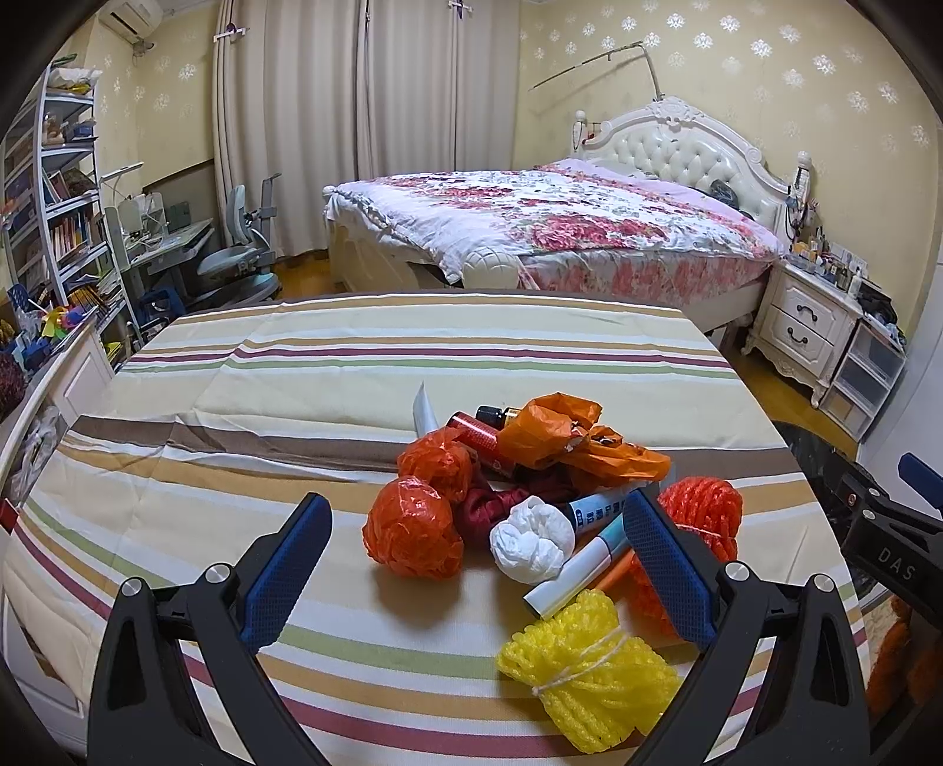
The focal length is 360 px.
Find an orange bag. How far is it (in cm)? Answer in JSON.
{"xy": [411, 535], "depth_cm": 14.1}
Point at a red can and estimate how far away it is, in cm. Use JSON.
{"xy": [476, 435], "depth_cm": 22.1}
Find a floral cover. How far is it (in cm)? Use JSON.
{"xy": [581, 227], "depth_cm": 72.5}
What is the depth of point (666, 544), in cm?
8.0
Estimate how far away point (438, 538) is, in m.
0.14
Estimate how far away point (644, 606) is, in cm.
13.7
